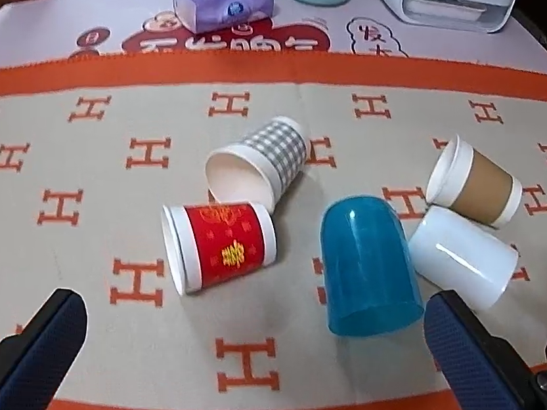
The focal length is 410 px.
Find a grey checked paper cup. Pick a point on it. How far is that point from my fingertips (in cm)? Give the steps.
Where the fingertips would meet: pixel (249, 285), depth ≈ 13.1 cm
Grey checked paper cup: pixel (254, 168), depth ≈ 32.8 cm
Forward = object depth − fingertip depth = 32.8 − 13.1 = 19.7 cm
Right of the fingertips ≈ 0.3 cm
Down from the fingertips ≈ -4.4 cm
Total distance = √(forward² + right² + down²) = √(19.7² + 0.3² + (-4.4)²) = 20.2 cm
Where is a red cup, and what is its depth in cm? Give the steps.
Location: (214, 243)
Edges: (211, 203), (228, 279)
Size in the image = √((228 − 211)² + (279 − 203)²) = 78 px
Actual size ≈ 5.9 cm
Distance from the camera = focal length × actual size / size in the image = 410 × 5.9 / 78 = 31.0 cm
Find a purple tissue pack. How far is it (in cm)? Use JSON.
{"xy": [218, 2], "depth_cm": 56.8}
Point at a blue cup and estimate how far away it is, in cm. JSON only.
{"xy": [371, 284], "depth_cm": 27.4}
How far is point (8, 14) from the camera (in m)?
0.685
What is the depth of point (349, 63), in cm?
54.7
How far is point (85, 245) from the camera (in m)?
0.351
